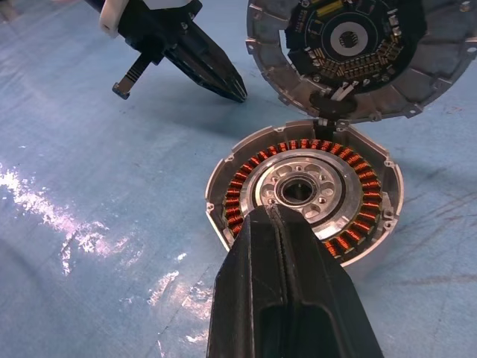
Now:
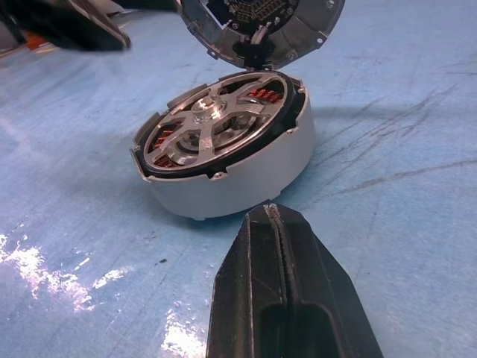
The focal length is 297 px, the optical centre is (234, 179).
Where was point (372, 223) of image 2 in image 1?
[435, 330]
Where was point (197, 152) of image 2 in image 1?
hidden
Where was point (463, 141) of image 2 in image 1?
out of view
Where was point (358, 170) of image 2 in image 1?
[422, 259]
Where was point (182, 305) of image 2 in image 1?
out of view
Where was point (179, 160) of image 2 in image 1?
hidden
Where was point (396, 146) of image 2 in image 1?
[464, 238]
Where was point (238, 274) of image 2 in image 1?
on the gripper
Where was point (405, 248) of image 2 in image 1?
out of view
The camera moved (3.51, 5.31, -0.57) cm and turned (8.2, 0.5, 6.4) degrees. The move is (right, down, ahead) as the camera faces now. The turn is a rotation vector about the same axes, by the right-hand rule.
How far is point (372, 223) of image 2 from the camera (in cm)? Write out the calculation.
Same point in image 1: (435, 330)
Lens distortion: small
Without the rotation = (435, 330) rotated by (-8.2, -0.5, -6.4) degrees = (467, 361)
Disparity in y = 361 - 223 = 138 px
Pixels from centre = 361 - 179 = 182 px
Depth = (focal length · move down - pixels from centre · move ahead) / disparity = (297 · 5.31 - 182 · (-0.57)) / 138 = (1577.07 - (-103.74)) / 138 = 1680.81 / 138 = 12.2 cm
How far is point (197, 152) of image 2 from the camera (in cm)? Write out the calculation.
Same point in image 1: hidden, so can't triangulate
Estimated depth ≈ 13.0 cm
